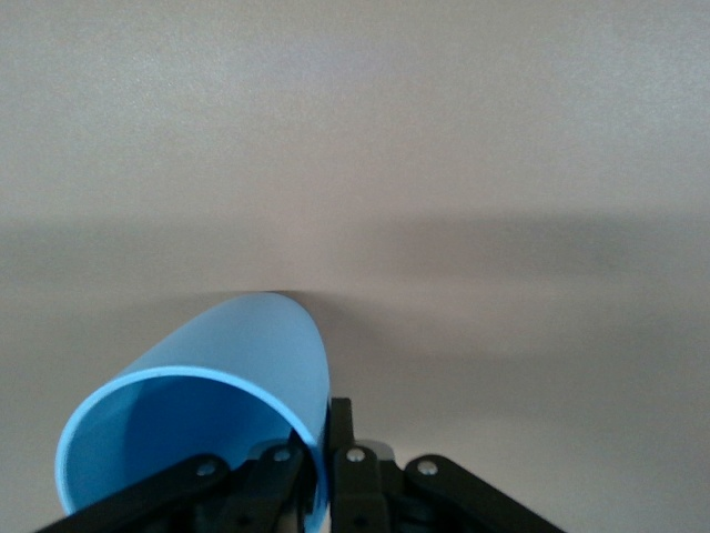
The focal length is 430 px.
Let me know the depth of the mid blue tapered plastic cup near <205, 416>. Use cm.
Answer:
Around 18.9 centimetres.
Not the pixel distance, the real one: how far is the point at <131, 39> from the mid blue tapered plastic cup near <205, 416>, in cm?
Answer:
Around 17.1 centimetres.
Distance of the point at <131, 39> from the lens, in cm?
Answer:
18.9 centimetres.
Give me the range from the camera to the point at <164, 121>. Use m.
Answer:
Looks like 0.198 metres.
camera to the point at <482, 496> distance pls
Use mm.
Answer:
It's roughly 99 millimetres from the lens.
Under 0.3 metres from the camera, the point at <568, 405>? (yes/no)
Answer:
Yes
